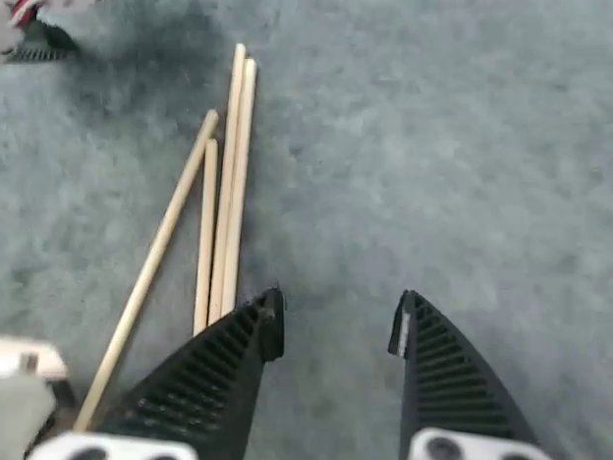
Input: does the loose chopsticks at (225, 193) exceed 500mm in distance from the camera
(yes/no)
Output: No
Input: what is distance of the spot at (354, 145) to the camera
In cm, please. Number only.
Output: 24.3
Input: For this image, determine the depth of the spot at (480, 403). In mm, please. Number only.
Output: 87
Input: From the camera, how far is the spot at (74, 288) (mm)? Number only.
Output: 222
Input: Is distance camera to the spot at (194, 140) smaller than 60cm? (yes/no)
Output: Yes
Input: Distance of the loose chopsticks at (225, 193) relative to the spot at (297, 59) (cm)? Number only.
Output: 9.3
